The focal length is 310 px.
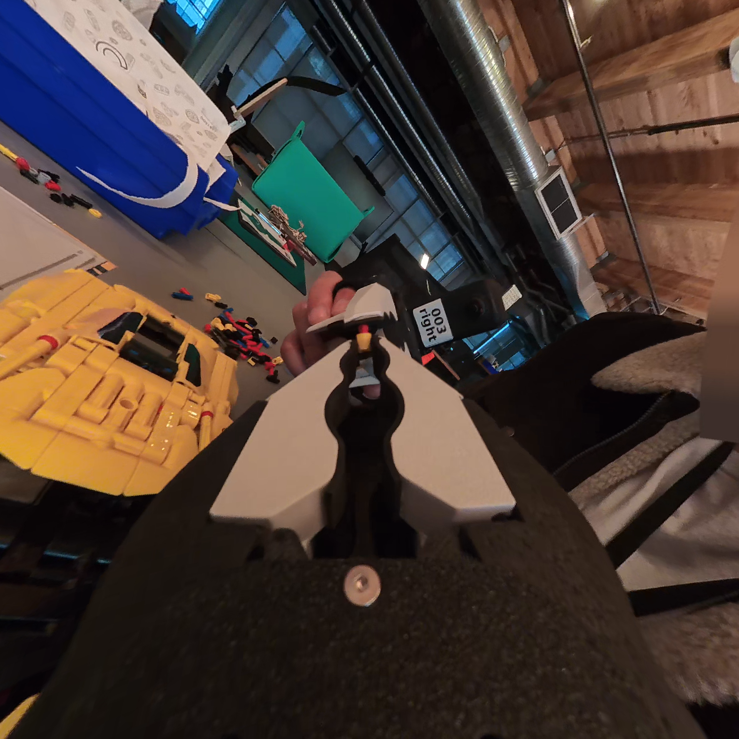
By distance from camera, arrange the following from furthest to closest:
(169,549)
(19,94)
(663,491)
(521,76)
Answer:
1. (521,76)
2. (19,94)
3. (663,491)
4. (169,549)

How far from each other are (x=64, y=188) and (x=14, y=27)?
0.119 metres

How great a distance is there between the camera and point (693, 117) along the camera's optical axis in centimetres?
246.1

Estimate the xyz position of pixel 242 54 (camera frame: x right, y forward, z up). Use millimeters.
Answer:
(-2006, 4889, 4974)

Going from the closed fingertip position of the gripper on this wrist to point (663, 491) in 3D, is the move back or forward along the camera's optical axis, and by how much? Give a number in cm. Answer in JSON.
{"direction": "forward", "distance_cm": 9.2}

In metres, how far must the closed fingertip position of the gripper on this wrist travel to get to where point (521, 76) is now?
4.758

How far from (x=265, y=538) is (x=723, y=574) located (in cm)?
31.5

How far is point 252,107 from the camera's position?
46.46 inches

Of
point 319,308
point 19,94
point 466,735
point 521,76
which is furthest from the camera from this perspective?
point 521,76

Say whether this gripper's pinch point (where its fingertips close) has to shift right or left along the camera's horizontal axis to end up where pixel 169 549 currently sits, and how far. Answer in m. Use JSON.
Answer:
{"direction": "left", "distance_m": 0.037}

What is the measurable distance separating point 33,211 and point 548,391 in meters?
0.493

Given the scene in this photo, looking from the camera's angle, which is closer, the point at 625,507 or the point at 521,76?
the point at 625,507

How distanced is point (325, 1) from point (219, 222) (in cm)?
617.5

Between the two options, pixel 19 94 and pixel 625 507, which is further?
pixel 19 94

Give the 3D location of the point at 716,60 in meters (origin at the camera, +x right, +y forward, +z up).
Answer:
(2.043, 1.826, 1.819)

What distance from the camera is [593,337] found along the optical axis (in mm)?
337

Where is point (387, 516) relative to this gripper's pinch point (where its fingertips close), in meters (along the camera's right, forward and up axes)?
(0.017, 0.151, -0.158)

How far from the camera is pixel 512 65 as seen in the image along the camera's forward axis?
3275 mm

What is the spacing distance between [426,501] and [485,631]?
25mm

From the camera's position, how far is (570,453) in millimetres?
284

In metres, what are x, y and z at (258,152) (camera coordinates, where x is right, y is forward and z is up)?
(-1.223, 3.415, 2.393)

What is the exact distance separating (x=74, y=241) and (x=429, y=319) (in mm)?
311

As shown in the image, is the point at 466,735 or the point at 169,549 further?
the point at 169,549

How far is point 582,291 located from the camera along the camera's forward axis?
13.614 feet

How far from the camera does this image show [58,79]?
0.284 m

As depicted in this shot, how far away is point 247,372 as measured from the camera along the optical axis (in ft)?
1.076

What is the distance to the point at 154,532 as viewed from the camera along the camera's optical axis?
0.060m
